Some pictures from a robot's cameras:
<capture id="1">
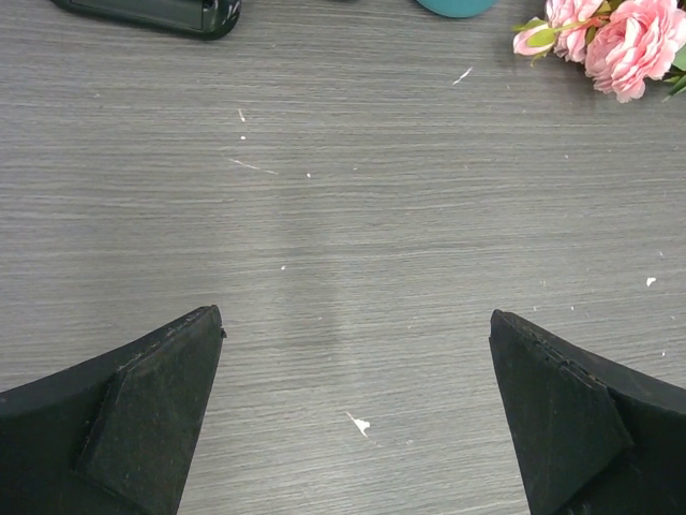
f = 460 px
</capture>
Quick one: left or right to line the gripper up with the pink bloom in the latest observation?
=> right
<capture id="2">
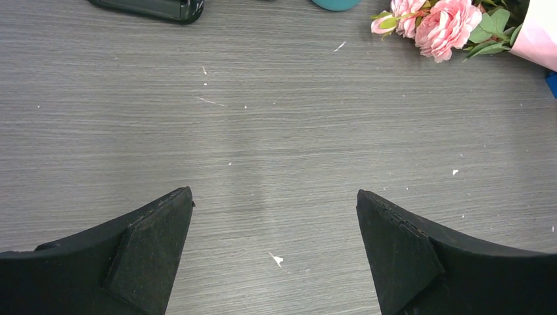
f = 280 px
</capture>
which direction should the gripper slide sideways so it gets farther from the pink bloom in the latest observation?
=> left
